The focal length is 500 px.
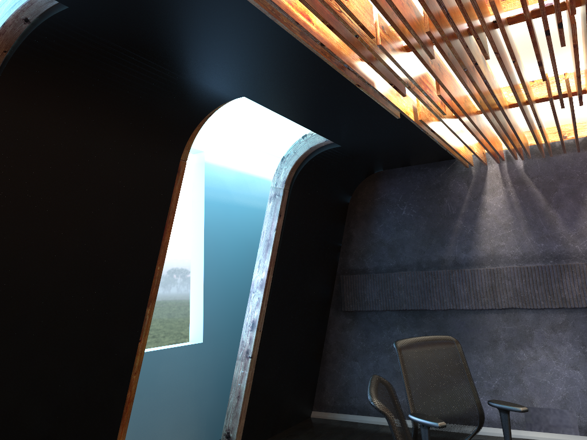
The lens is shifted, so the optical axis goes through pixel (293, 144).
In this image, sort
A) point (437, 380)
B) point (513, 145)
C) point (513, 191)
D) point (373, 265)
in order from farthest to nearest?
1. point (373, 265)
2. point (513, 191)
3. point (513, 145)
4. point (437, 380)

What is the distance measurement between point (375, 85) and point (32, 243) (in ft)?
8.04

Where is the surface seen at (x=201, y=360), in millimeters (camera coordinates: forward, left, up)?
(5598, 1024, -2400)

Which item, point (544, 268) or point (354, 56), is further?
point (544, 268)

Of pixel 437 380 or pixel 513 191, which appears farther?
pixel 513 191

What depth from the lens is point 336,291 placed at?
21.8ft

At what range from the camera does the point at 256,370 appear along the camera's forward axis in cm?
527

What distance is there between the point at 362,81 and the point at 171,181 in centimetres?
171

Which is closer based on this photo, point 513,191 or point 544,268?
point 544,268

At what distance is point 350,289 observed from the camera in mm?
6543

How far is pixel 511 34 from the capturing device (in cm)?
315

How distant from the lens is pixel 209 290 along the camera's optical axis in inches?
233

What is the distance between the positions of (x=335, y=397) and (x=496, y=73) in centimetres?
440

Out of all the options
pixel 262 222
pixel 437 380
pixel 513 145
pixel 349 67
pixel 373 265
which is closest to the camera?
pixel 349 67

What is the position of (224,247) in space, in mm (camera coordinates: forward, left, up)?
(6289, 864, -1284)

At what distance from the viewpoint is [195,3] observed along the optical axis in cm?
260

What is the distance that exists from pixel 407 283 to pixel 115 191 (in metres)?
3.98

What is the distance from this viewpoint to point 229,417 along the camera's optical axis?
519cm

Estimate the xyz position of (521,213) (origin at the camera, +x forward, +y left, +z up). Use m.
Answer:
(5.73, -2.60, -0.78)

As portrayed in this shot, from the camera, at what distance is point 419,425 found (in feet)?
10.5

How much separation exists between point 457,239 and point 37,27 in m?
5.03

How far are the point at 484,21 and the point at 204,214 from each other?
4.27 m

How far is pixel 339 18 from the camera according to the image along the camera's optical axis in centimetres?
258
